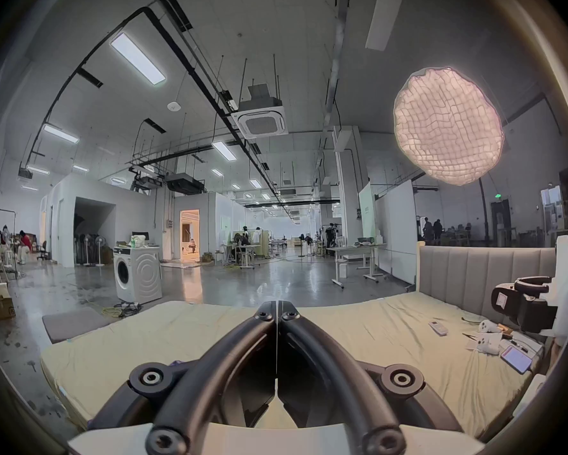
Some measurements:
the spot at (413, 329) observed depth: 0.65 m
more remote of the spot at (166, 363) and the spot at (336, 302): The spot at (336, 302)
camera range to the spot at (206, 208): 7.12 m
